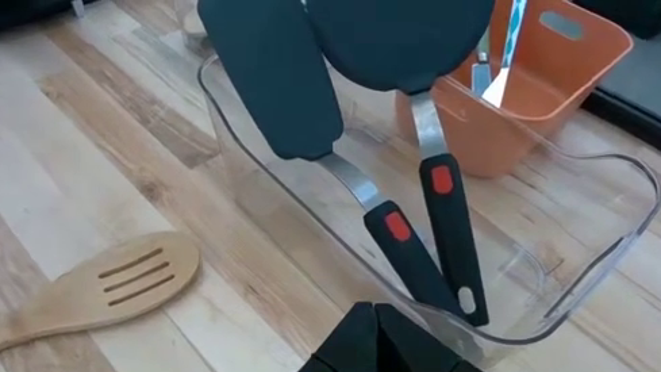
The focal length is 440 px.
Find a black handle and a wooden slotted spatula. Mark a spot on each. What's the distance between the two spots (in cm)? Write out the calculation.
Black handle: at (438, 168), depth ≈ 29.8 cm
Wooden slotted spatula: at (123, 283), depth ≈ 29.8 cm
Offset in the image plane ≈ 22.7 cm
Depth offset = 29.8 - 29.8 = 0.0 cm
Distance = sqrt(offset in the image plane^2 + depth offset^2) = sqrt(22.7^2 + 0.0^2) = 22.7 cm
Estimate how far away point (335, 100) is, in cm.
31.8
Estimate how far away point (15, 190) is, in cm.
34.0
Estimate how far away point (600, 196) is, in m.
0.391
